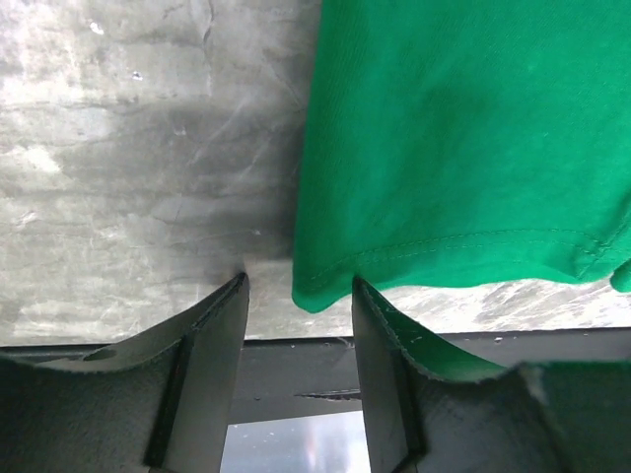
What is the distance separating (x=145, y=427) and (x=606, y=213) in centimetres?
16.2

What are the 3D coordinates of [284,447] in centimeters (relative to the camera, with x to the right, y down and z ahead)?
(-2.9, 20.6, 37.7)

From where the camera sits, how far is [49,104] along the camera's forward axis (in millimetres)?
83

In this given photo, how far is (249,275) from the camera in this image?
0.483 feet

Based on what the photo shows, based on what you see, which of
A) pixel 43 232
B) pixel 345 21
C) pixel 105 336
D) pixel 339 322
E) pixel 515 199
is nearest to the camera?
pixel 345 21

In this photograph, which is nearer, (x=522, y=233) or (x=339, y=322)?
(x=522, y=233)

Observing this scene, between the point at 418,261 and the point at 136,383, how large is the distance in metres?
0.115

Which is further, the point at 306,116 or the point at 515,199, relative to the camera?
the point at 515,199

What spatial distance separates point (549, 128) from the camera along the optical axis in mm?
110

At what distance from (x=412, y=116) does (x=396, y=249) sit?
0.057 meters

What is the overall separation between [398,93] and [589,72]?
49mm

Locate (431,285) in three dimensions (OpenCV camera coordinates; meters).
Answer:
(0.050, 0.020, 0.165)

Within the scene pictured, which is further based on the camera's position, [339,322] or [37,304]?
[339,322]

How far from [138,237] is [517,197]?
0.126 metres

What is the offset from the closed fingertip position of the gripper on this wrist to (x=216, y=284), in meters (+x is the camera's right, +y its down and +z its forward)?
(-0.032, 0.000, -0.001)

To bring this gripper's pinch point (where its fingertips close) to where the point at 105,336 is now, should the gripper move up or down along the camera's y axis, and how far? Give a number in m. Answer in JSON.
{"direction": "down", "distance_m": 0.025}

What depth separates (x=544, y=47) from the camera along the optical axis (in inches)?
3.54

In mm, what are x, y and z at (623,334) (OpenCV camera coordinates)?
(237, 73, 292)

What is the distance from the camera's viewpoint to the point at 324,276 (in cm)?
14.8

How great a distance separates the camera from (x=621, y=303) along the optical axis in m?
0.240

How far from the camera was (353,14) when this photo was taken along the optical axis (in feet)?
0.254

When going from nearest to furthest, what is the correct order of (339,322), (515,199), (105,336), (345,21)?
(345,21) < (515,199) < (105,336) < (339,322)

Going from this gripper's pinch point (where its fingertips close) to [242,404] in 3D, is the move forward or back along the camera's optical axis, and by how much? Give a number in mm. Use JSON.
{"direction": "forward", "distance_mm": 96}

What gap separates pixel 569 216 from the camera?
14.2 centimetres

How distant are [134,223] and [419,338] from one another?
87mm

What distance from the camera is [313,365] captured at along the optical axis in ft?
0.729

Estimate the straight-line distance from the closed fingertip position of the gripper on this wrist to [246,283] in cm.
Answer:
2.0
